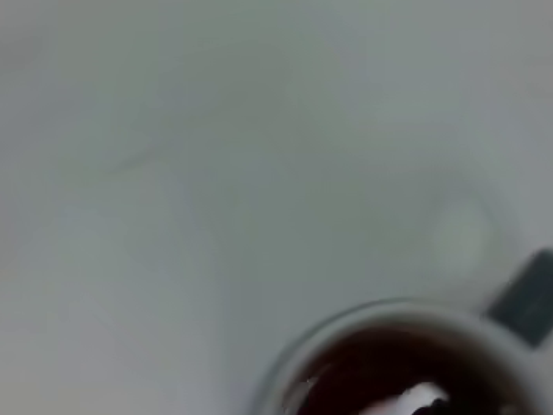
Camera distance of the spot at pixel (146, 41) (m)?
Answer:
About 0.358 m.
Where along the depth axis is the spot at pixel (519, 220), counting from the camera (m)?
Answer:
About 0.336 m.
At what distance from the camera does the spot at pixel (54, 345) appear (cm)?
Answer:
About 33.0 cm.
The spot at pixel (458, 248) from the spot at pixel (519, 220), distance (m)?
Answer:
About 0.024 m.
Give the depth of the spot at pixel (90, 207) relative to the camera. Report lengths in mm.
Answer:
About 342 mm.
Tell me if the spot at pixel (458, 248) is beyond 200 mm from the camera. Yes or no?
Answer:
Yes.
